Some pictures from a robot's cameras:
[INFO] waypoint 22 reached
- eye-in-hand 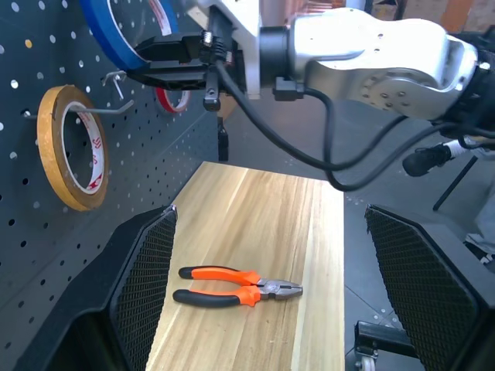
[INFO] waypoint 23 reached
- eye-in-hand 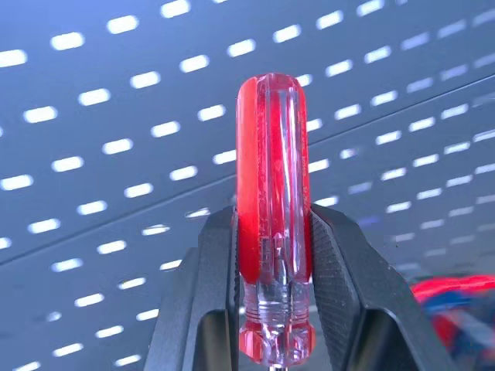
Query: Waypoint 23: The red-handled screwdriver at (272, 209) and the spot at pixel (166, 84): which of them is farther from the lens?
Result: spot at pixel (166, 84)
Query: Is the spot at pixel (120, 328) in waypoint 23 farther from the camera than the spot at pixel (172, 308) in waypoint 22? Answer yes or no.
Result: No
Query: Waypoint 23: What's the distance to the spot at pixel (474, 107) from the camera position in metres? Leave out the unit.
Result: 0.181
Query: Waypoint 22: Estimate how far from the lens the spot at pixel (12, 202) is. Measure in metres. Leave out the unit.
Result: 0.234
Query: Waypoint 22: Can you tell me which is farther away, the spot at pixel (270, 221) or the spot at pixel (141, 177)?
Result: spot at pixel (270, 221)
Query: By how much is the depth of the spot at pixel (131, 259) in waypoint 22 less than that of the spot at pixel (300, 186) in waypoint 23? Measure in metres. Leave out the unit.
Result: 0.025
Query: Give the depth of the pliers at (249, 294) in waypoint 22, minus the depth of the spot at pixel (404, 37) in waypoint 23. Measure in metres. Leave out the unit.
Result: 0.198
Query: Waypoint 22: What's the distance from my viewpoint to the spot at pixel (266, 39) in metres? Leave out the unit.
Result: 0.228
